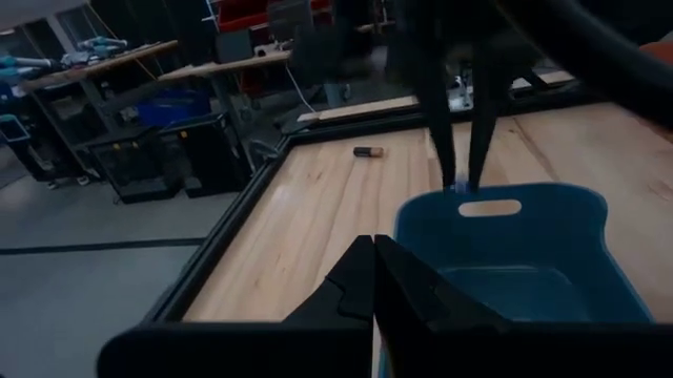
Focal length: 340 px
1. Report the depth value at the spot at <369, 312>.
roughly 6.0cm
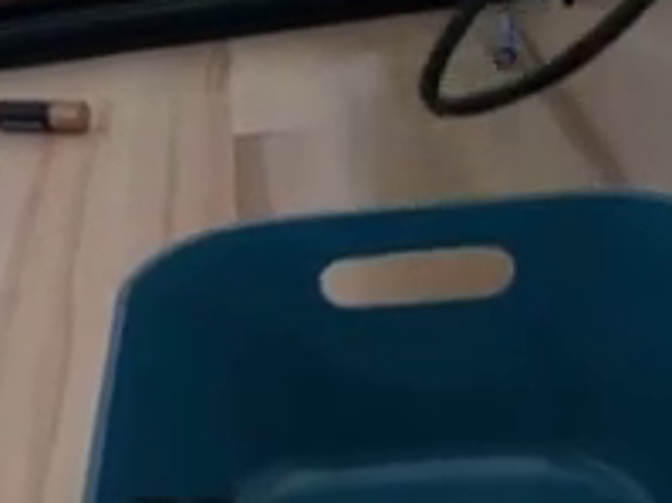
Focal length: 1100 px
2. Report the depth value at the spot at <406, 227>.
roughly 28.7cm
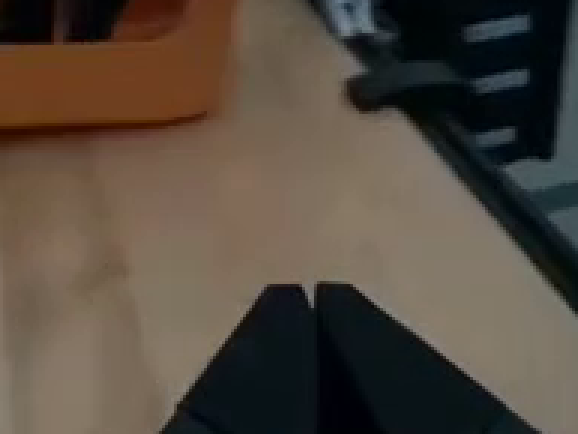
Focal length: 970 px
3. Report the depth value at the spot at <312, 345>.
roughly 8.8cm
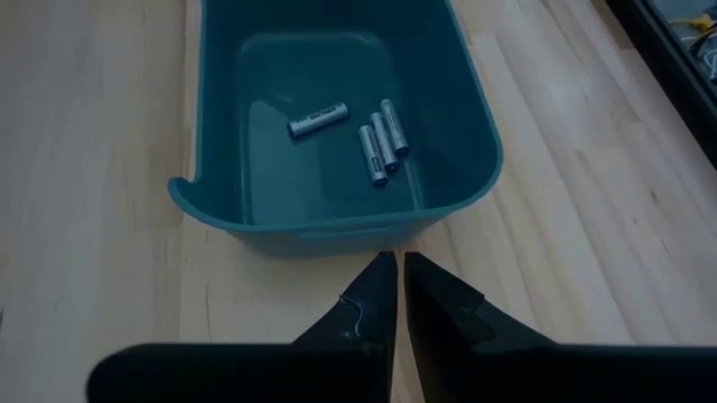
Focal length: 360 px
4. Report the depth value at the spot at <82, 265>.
roughly 20.0cm
